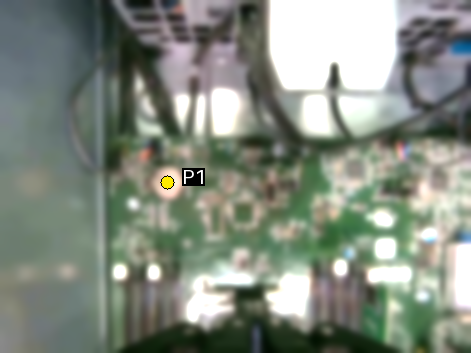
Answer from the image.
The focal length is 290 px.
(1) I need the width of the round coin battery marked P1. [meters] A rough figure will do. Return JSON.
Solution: {"answer_m": 0.02}
